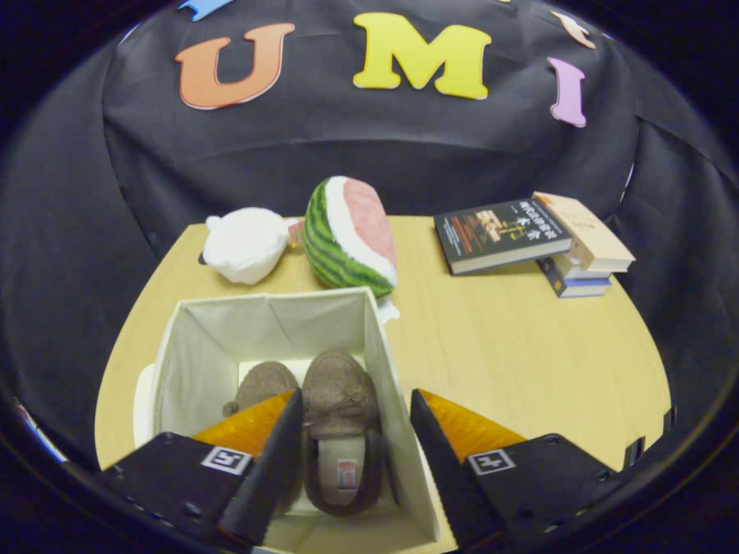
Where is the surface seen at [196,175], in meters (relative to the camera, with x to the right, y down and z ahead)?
(-0.486, -0.329, 0.567)

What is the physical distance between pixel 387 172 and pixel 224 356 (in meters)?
0.617

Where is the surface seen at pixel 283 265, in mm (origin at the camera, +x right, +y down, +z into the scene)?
(-170, -26, 502)

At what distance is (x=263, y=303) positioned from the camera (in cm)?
24.1

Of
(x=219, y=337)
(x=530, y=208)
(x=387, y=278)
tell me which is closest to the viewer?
(x=219, y=337)

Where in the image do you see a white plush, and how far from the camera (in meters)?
(245, 244), 0.411 meters

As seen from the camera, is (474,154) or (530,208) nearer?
(530,208)

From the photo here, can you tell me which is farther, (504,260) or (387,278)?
(504,260)

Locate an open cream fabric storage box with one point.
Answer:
[384, 365]

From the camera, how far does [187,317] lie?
0.231 metres

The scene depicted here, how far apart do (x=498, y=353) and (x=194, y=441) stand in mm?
405

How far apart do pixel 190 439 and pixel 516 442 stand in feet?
0.412

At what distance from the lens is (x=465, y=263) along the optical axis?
46.8cm

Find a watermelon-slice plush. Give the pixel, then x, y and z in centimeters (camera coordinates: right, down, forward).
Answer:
(351, 236), at (-2.6, -6.8, 37.9)

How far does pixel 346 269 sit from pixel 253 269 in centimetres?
17.6

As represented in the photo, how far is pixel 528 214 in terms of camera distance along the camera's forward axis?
48.8cm

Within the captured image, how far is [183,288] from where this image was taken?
1.496 feet

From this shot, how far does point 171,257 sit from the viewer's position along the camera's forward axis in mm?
533

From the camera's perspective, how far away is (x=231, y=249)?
0.402 m

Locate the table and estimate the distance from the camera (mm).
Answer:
(524, 357), 348 mm

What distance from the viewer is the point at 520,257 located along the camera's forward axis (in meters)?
0.436
